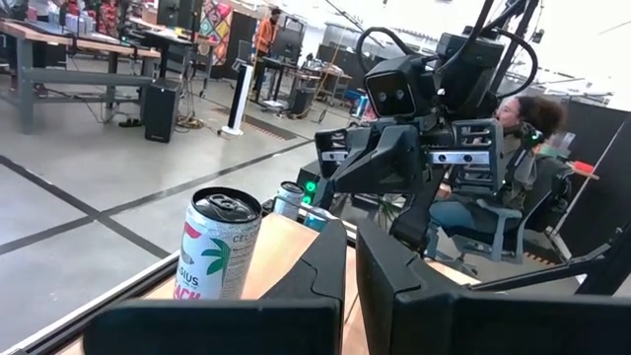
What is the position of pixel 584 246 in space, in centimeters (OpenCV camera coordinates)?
(278.6, 68.6, 330.4)

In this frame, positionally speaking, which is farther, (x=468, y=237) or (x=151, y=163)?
(x=151, y=163)

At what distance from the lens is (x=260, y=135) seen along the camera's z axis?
15.484 ft

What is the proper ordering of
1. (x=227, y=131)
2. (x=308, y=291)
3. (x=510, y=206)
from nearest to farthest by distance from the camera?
(x=308, y=291) < (x=510, y=206) < (x=227, y=131)

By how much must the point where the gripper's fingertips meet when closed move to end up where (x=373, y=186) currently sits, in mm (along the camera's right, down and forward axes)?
(34, -14, 146)

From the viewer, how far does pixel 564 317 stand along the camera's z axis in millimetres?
35

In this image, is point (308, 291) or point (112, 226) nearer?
point (308, 291)

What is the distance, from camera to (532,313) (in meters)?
0.035

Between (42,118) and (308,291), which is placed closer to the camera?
(308,291)

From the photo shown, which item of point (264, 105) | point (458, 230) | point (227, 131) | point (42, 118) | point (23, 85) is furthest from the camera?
point (264, 105)

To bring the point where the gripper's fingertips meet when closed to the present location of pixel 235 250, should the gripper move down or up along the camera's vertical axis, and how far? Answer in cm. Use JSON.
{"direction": "down", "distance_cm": 3.4}

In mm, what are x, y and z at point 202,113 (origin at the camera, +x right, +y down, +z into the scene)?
(-1757, -1017, 4880)

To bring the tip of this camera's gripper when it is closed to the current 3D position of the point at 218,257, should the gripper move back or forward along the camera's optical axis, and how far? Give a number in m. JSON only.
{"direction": "forward", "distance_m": 0.125}

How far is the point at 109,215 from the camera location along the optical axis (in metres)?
2.034

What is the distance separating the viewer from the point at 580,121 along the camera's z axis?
3671 millimetres

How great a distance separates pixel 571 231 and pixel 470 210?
2296 mm

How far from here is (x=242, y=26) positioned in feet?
17.097

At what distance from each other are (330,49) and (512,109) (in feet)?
13.894

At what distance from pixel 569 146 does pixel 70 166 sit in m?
4.998

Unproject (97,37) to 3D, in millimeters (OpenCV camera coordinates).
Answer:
(-2027, -1310, 2909)

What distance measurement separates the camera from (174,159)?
3.133 m

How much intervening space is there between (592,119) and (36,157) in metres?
5.390

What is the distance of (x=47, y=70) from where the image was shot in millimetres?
2690

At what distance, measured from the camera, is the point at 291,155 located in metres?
4.331

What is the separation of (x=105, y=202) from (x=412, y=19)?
486.0 cm

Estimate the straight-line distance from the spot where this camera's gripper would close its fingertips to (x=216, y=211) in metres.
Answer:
0.153

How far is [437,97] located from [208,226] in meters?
0.228
